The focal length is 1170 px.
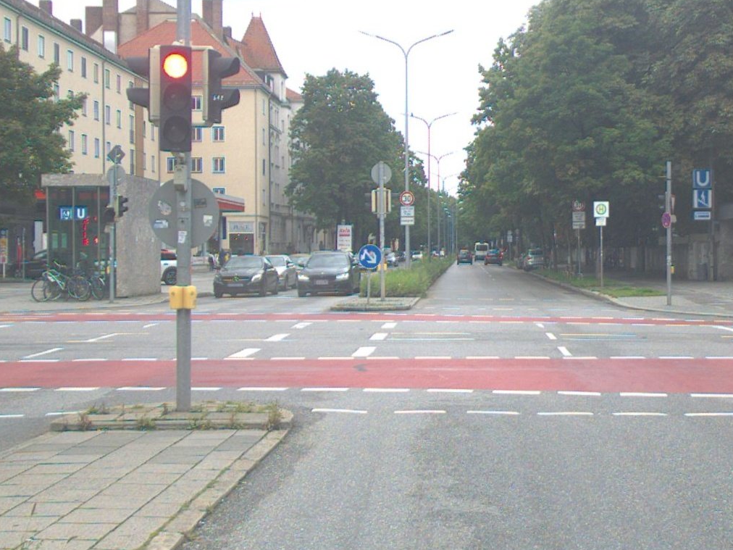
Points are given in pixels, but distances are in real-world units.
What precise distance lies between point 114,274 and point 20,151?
18.6 meters

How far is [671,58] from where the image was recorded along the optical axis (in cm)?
4877

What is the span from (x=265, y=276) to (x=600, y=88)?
1555cm

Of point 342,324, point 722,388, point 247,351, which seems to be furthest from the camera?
point 342,324

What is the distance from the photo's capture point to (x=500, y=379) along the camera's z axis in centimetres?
1398

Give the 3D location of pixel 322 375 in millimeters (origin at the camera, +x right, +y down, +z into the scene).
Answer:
(-524, 1178, 14540)

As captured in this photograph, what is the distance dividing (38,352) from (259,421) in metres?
9.93

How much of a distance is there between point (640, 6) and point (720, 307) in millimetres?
24371

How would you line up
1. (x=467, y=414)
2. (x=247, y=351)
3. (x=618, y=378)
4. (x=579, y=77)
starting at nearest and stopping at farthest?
(x=467, y=414), (x=618, y=378), (x=247, y=351), (x=579, y=77)

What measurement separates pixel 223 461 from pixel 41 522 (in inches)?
78.2

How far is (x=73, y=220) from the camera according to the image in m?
38.8

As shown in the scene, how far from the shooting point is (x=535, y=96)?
47.1m

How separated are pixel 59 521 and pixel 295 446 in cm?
295

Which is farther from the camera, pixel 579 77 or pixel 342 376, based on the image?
pixel 579 77

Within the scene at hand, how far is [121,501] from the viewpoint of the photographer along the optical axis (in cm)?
706

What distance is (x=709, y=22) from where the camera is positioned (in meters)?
46.3

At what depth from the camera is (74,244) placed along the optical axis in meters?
38.7

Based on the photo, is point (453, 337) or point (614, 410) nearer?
point (614, 410)

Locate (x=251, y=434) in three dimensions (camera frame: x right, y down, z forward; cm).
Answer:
(-92, 122, 963)

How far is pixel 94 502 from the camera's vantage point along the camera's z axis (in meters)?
7.09

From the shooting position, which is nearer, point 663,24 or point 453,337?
point 453,337

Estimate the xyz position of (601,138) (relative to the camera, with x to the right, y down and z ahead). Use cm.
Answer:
(945, -525, 4648)

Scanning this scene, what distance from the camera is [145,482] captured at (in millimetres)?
7627
